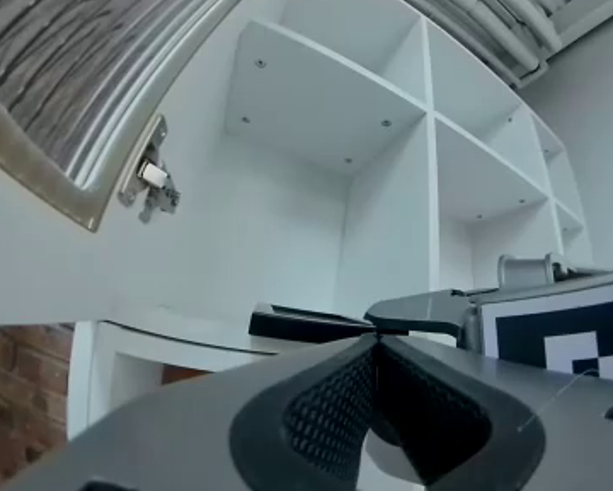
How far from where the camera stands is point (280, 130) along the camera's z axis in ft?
1.447

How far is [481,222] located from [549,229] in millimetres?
202

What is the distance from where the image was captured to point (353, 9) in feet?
1.423

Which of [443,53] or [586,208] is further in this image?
[586,208]

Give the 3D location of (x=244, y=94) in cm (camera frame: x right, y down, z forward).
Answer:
(-10.7, -23.1, 37.2)

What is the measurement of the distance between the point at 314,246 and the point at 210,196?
20.4 cm

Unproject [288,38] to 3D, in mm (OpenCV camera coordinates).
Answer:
(-35, -250, 265)

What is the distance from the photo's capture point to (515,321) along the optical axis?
6.2cm

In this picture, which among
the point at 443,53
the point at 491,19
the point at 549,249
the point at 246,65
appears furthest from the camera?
the point at 491,19

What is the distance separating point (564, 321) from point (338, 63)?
1.156 feet

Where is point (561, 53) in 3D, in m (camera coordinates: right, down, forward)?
(1.443, -1.143, 0.785)

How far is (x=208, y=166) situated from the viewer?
407mm

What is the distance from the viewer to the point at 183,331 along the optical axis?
0.602 ft

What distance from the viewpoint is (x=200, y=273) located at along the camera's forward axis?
0.425 meters

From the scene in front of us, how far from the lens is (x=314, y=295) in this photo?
476mm

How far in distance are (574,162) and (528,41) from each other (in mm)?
802

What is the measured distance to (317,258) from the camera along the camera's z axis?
488 millimetres

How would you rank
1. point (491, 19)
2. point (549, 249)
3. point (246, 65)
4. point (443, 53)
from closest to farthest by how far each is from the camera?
point (246, 65) < point (549, 249) < point (443, 53) < point (491, 19)

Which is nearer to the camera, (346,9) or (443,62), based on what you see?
(346,9)

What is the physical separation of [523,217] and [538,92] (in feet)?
4.087

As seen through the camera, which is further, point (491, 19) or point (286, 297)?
point (491, 19)

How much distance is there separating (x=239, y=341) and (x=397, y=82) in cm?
52.3

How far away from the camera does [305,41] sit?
0.883 ft
